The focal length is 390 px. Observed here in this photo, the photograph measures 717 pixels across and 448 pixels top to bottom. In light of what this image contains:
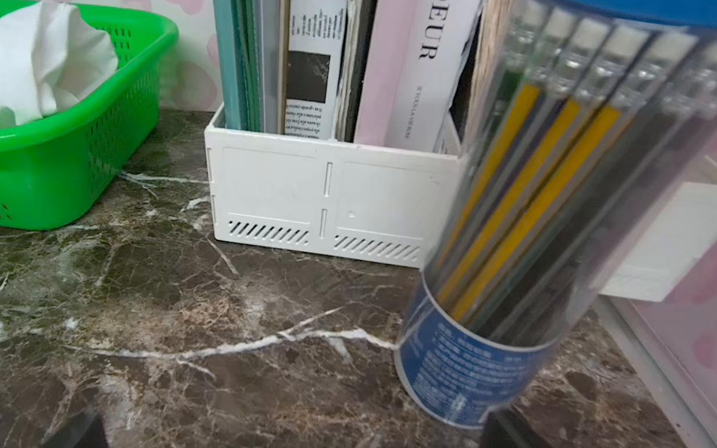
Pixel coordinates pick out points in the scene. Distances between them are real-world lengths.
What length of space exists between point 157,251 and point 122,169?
11.9 centimetres

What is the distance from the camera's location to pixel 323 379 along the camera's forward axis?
230 mm

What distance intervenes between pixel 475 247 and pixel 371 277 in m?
0.133

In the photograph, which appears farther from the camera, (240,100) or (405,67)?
(405,67)

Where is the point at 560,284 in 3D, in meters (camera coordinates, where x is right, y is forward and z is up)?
(0.072, 0.160, -0.021)

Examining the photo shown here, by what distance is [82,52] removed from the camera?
9.43 inches

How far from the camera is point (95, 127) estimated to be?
0.867 ft

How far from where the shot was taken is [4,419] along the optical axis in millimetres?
176

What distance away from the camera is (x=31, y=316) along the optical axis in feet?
0.713

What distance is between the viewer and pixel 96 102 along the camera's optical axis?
23.8 cm

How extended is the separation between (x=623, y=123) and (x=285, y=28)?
0.202 meters

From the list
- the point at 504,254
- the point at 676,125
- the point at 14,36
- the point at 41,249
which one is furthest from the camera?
the point at 41,249

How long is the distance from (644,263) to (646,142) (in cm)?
21.6

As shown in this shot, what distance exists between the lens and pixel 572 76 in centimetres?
12.0

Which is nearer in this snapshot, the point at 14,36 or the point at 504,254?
the point at 504,254

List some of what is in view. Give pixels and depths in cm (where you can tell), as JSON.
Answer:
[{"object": "clear pencil tube", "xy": [582, 167]}, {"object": "white file holder", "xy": [314, 196], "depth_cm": 26.6}]

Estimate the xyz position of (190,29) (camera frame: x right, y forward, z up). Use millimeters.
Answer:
(-198, 429, 215)

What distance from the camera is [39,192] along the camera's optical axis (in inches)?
9.39
